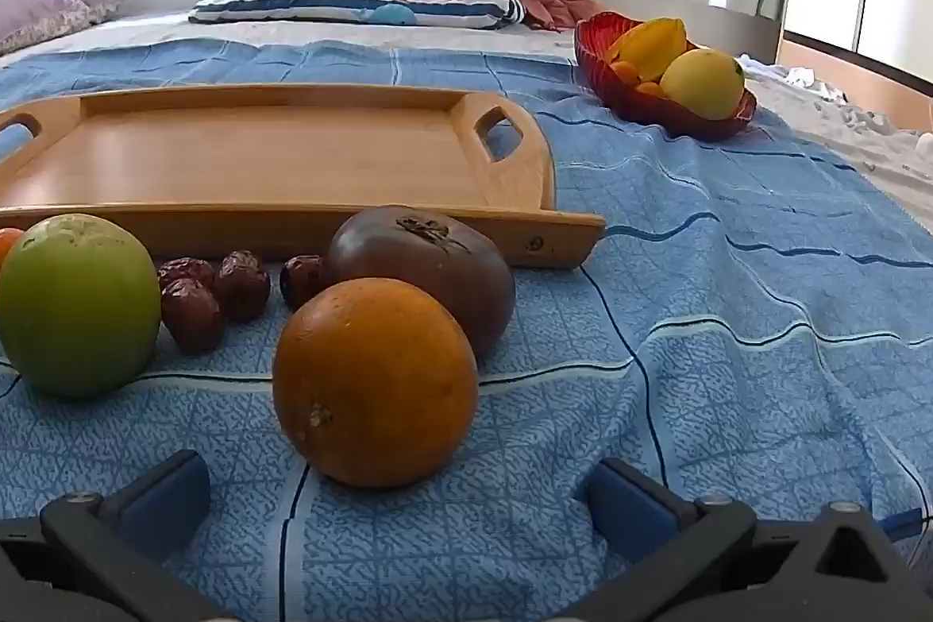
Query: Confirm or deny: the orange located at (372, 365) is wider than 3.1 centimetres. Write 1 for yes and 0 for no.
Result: 1
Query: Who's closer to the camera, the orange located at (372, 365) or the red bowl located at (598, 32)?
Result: the orange
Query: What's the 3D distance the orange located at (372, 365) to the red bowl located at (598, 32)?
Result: about 61.8 centimetres
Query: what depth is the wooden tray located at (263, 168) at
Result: about 32.5 centimetres
